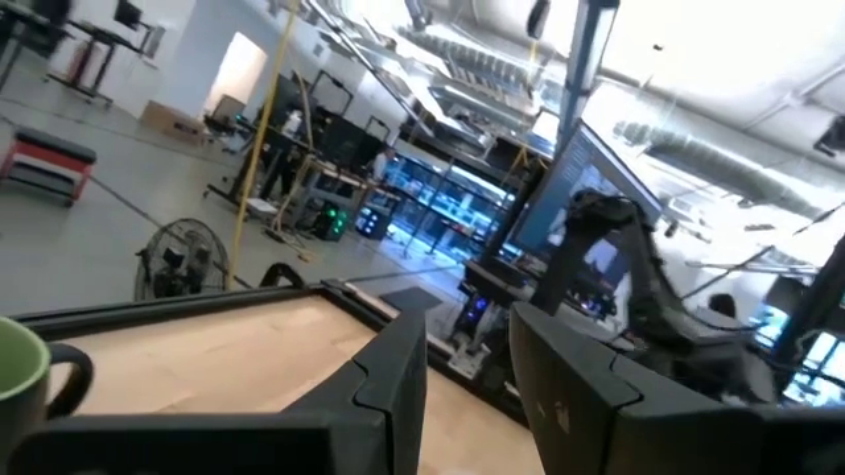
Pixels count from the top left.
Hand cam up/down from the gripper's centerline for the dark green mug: down
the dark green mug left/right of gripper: left
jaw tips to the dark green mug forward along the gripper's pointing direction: 3 in
